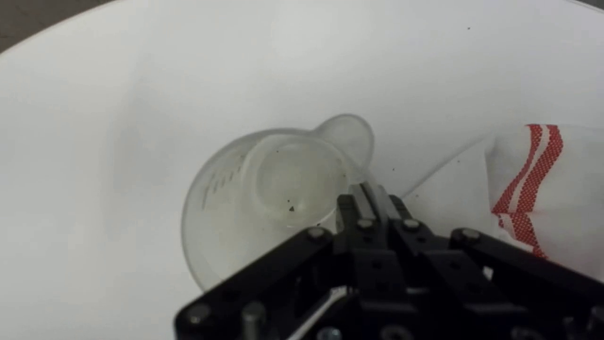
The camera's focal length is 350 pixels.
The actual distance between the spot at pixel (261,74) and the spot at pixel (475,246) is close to 5.9 in.
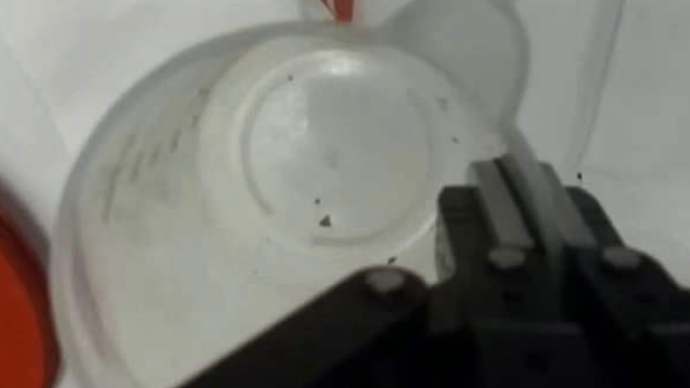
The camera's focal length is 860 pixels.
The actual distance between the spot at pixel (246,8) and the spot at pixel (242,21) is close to 0.3 in.
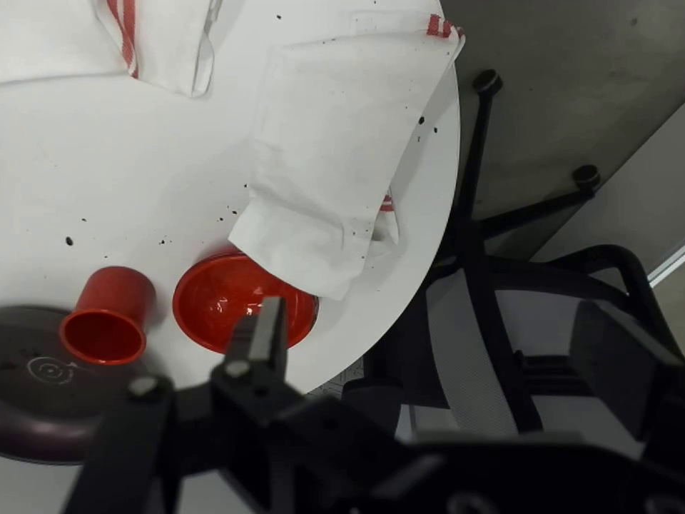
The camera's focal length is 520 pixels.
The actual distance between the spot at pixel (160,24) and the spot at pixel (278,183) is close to 6.8 in.
